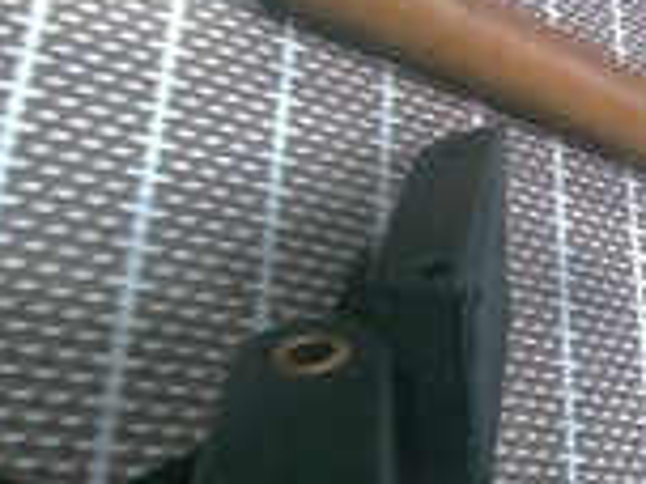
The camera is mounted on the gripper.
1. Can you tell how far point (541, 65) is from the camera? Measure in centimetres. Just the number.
11.4
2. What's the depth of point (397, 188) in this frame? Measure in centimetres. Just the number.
10.9
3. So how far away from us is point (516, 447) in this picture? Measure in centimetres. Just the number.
10.4
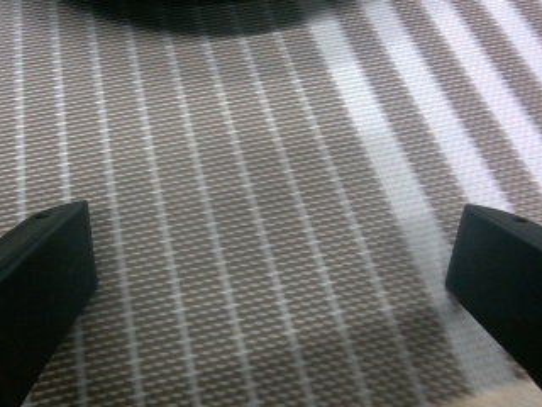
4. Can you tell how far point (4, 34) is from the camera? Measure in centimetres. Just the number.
12.1
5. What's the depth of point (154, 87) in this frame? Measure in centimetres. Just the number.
11.8
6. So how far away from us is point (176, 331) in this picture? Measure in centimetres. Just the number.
8.9
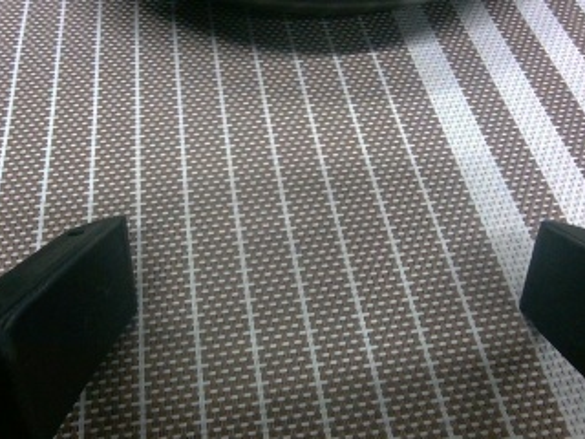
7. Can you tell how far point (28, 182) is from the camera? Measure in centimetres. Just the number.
10.8
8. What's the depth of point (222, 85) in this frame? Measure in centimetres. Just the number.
12.4
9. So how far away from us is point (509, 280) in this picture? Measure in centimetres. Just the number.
9.8
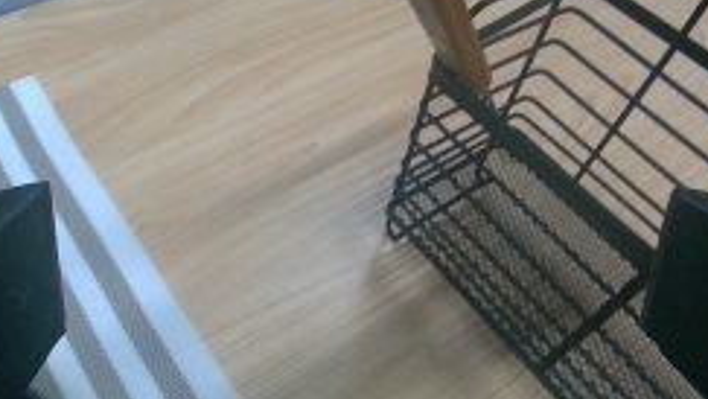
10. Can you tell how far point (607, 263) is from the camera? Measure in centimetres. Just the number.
32.7
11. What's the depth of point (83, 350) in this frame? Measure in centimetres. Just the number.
26.4
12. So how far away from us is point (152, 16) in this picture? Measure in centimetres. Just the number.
39.3
